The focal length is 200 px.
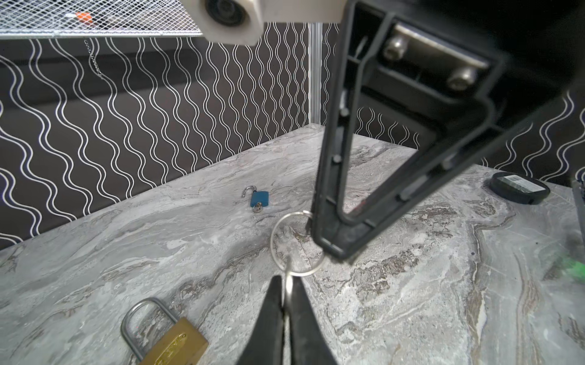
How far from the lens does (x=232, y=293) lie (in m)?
0.28

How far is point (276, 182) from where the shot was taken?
509 millimetres

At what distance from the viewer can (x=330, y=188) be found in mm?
75

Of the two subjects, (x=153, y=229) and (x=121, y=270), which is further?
(x=153, y=229)

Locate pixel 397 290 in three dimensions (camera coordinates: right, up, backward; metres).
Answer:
(0.147, -0.150, -0.273)

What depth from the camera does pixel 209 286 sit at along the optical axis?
291 mm

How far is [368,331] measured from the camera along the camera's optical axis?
237 mm

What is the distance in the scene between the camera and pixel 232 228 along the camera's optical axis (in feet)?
1.26

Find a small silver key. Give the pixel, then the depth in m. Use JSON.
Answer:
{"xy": [288, 286], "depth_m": 0.085}

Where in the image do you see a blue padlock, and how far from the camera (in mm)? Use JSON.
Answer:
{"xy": [259, 199], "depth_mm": 434}

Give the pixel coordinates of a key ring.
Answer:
[275, 243]

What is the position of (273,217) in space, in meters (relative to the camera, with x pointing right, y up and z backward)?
(-0.029, -0.086, -0.406)

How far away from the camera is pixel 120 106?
46.4 centimetres

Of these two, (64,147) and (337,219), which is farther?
(64,147)

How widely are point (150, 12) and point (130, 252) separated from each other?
0.39m

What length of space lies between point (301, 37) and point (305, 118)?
0.936 ft

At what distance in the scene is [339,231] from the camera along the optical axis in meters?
0.07

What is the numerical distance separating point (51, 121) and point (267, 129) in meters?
0.54

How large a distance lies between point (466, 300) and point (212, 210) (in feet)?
1.40

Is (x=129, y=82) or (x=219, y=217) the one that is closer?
(x=219, y=217)
